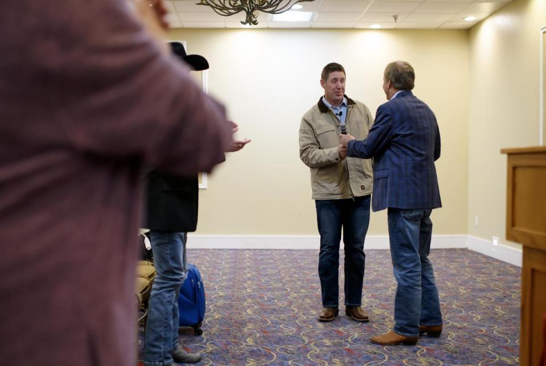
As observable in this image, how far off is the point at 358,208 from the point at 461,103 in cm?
476

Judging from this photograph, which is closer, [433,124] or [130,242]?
[130,242]

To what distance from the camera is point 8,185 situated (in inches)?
25.2

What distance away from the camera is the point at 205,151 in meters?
0.74

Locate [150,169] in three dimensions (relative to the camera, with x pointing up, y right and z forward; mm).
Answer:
(60, -564, 2457)

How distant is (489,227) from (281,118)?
3.20 meters

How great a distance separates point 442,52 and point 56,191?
7879 mm

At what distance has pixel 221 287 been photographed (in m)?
5.00

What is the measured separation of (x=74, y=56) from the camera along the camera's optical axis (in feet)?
2.03

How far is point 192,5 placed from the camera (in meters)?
6.52

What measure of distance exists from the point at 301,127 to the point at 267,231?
3942 millimetres

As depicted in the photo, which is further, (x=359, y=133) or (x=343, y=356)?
(x=359, y=133)

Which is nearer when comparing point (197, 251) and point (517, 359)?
point (517, 359)

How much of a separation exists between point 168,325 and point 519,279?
4.10 m

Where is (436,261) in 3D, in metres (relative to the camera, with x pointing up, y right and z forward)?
(-0.96, 2.00, 6.55)

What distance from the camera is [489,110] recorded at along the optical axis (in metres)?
7.07

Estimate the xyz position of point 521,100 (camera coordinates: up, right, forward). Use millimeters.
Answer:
(965, 2910, 6246)

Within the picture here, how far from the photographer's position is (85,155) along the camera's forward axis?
2.19 ft

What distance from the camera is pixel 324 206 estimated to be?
12.4ft

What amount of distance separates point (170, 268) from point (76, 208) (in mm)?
1974

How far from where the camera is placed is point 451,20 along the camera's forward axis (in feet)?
24.1

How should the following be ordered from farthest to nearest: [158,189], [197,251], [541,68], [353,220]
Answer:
[197,251] → [541,68] → [353,220] → [158,189]

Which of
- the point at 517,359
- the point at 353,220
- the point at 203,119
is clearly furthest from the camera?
the point at 353,220
